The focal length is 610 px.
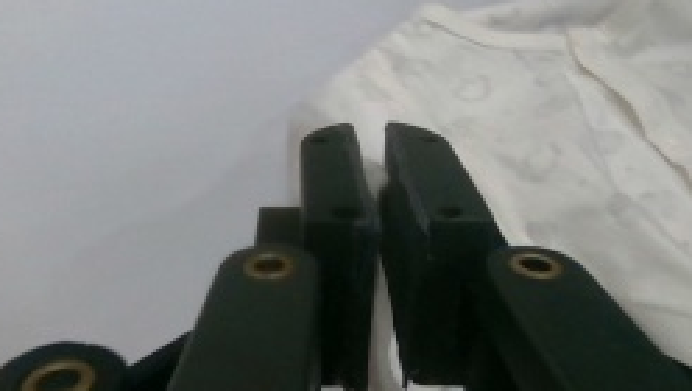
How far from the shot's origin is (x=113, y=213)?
22.5 centimetres

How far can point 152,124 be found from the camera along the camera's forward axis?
25.4cm

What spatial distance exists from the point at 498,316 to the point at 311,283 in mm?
23

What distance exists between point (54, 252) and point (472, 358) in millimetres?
177

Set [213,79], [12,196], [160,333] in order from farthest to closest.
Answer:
[213,79]
[12,196]
[160,333]

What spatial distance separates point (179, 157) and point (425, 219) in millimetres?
178

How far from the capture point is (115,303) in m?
0.204

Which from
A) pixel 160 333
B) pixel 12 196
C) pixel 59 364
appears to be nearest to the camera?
pixel 59 364

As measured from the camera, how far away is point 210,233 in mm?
225

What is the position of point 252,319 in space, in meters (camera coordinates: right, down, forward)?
(-0.011, 0.014, 0.069)

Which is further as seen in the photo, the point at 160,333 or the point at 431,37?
the point at 431,37

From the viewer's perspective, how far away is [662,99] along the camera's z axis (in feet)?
0.971

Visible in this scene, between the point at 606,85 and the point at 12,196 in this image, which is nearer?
the point at 12,196

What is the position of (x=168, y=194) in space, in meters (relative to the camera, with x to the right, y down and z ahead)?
(-0.069, 0.000, 0.234)

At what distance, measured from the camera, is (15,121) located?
246 mm

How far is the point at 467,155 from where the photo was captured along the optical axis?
0.260 meters

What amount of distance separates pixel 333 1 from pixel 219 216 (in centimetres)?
14.1

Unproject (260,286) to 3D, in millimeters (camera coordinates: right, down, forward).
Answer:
(-11, 11, 75)

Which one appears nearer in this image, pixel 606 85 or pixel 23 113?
pixel 23 113

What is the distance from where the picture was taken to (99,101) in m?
0.257

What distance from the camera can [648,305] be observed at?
226 mm

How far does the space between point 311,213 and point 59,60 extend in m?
0.228

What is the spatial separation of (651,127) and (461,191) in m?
0.229
